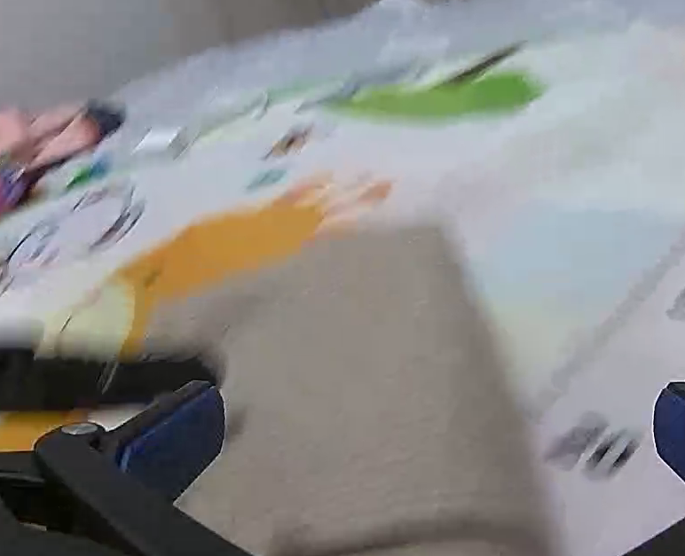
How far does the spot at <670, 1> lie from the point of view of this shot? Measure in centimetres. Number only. 81.7
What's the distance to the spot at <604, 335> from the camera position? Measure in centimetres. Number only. 27.8
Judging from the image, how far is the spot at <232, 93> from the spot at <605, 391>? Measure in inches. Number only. 37.4
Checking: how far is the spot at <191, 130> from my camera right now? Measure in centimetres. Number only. 93.1
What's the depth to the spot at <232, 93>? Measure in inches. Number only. 42.4
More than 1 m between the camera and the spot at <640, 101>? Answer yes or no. No.
